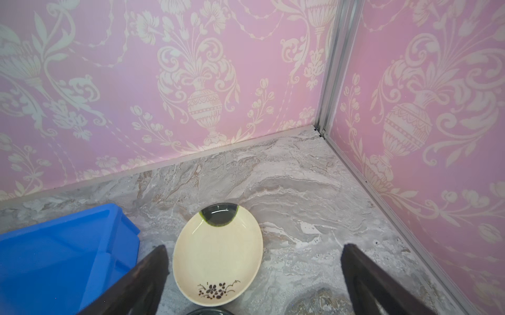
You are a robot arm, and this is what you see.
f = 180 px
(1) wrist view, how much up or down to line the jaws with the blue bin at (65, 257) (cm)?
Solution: 20.0 down
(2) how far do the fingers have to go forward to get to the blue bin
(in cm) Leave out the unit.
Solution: 13.6
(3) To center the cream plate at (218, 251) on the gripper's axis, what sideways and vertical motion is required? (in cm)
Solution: 6.2 to the left, then 19.4 down
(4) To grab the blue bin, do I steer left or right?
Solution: left
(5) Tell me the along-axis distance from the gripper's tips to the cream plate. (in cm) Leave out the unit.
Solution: 14.5
